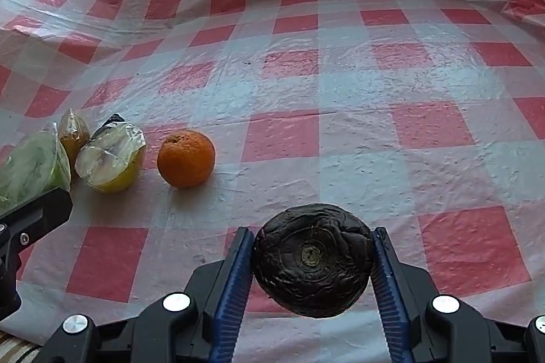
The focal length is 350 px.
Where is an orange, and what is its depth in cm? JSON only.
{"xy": [186, 158], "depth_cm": 21.3}
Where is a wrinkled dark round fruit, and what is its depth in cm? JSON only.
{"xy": [314, 250], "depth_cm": 10.7}
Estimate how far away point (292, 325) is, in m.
0.154
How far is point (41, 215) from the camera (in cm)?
11.7
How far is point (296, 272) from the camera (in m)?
0.103
